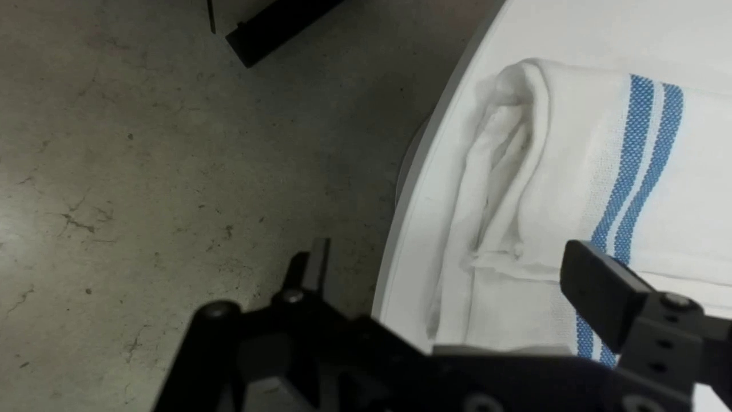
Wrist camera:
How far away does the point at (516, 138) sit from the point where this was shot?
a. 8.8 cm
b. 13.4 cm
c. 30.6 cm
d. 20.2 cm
d
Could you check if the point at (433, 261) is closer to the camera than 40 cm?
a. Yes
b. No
a
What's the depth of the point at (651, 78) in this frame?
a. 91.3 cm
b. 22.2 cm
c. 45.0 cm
b
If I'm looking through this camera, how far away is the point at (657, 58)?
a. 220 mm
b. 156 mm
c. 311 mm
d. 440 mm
a
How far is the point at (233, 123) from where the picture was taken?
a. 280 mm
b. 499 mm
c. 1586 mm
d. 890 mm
d
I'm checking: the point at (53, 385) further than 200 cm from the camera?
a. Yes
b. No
b
